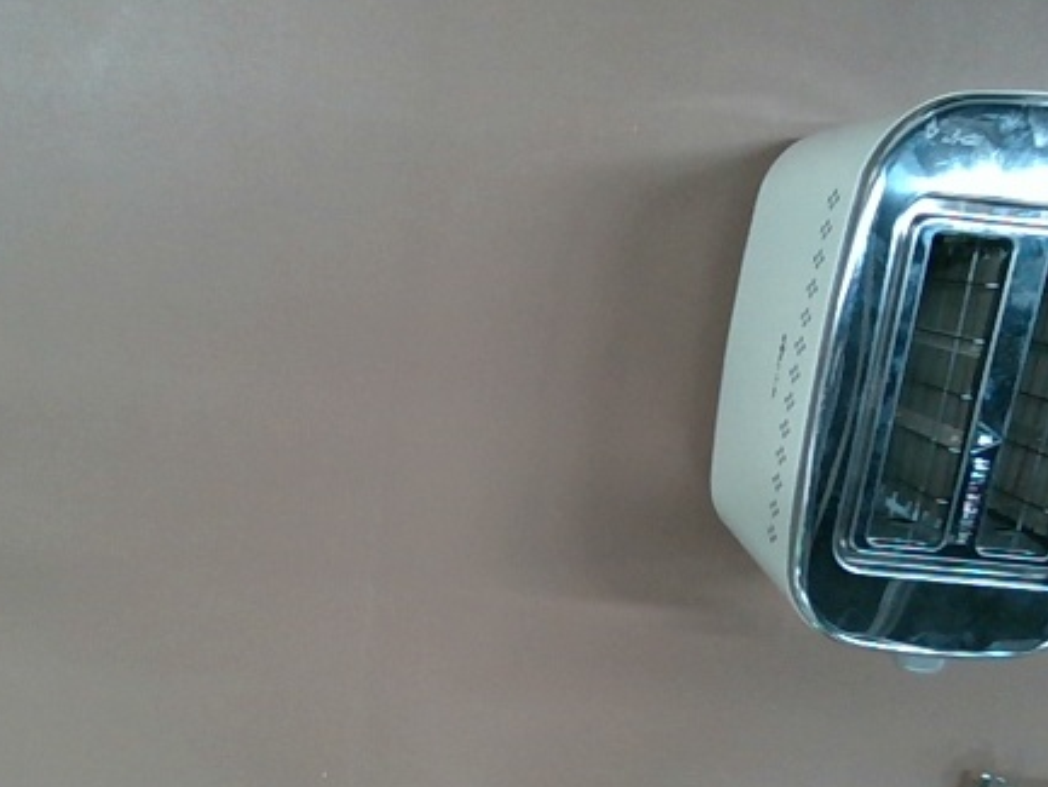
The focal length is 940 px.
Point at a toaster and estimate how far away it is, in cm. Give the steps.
Position in the image: (966, 279)
Endpoints: (886, 647), (1009, 92)
Apparent size = sqrt((1009 - 886)^2 + (647 - 92)^2) = 568 px
Physical size: about 24.5 cm
Depth = focal length * physical size / apparent size = 940 * 24.5 / 568 = 40.5 cm
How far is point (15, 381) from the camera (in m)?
0.58
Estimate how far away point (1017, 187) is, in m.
0.38
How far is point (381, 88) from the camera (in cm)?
53.8
